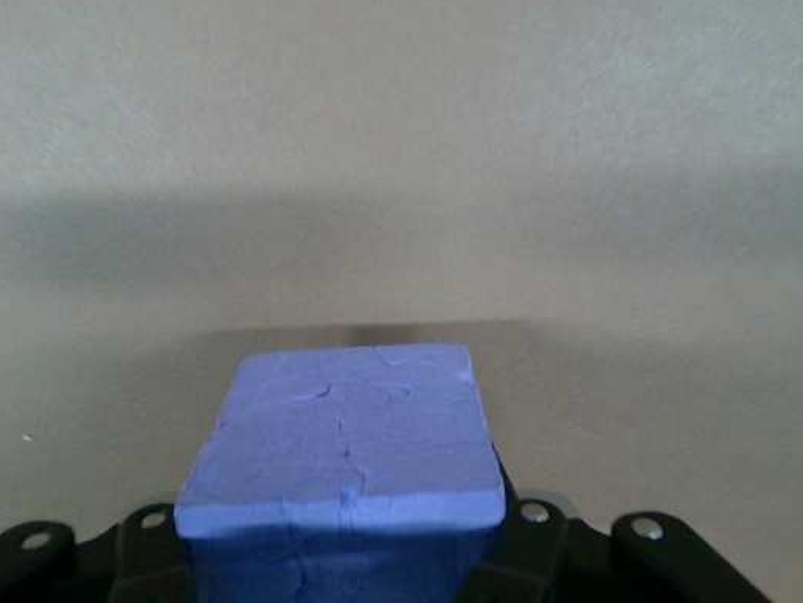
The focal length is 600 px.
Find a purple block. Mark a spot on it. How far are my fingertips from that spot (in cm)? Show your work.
Where the fingertips would meet: at (358, 451), depth ≈ 16.4 cm
Purple block: at (344, 482), depth ≈ 10.4 cm
Ahead = object depth − fingertip depth = 10.4 − 16.4 = -6.0 cm
Right of the fingertips ≈ 0.1 cm
Down from the fingertips ≈ -1.6 cm
Distance = √(ahead² + right² + down²) = √((-6.0)² + 0.1² + (-1.6)²) = 6.2 cm
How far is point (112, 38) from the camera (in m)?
0.195
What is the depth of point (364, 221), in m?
0.199
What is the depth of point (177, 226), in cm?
20.2
